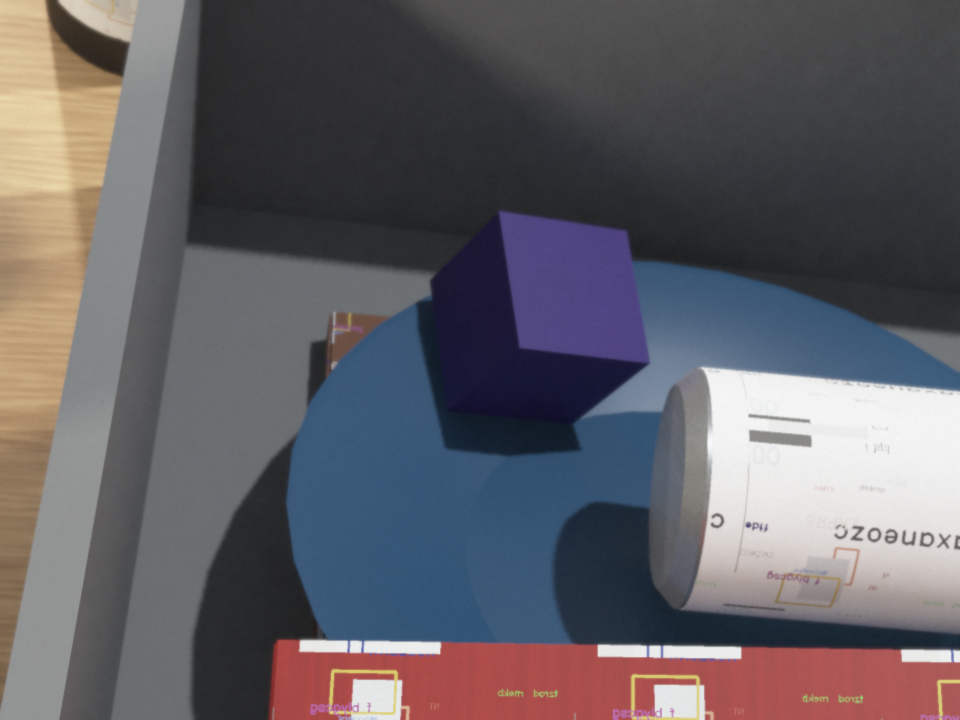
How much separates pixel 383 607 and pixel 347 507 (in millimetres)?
29

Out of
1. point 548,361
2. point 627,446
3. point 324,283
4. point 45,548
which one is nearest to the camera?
point 45,548

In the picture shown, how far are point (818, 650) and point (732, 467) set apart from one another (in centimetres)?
6.3

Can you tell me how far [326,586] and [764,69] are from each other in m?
0.18

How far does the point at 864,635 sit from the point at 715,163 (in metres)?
0.14

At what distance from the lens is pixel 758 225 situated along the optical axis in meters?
0.57

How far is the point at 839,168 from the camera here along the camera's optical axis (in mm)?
548

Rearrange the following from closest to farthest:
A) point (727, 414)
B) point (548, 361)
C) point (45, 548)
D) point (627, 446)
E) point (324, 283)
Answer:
point (45, 548) < point (727, 414) < point (548, 361) < point (627, 446) < point (324, 283)

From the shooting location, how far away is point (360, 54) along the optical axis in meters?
0.52

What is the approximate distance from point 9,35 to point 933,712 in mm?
353

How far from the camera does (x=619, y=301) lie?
0.49m

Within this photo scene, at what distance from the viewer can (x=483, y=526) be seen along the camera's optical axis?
1.590 ft

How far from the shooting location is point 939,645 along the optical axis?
48.2 cm

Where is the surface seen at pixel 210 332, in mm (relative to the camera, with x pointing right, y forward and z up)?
(-70, 543, 7)

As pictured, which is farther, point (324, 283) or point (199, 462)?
point (324, 283)

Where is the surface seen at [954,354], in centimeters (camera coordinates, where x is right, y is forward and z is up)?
(13.1, 57.4, 0.2)

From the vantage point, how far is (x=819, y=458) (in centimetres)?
43.3

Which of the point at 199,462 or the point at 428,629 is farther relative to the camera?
the point at 199,462

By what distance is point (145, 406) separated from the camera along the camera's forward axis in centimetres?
47.0

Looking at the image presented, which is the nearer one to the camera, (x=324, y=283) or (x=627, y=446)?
(x=627, y=446)

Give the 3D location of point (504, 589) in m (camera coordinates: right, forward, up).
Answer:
(0.006, 0.471, -0.052)

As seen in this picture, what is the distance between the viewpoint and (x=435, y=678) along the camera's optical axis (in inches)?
14.87

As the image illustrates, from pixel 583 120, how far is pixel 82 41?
0.504 ft
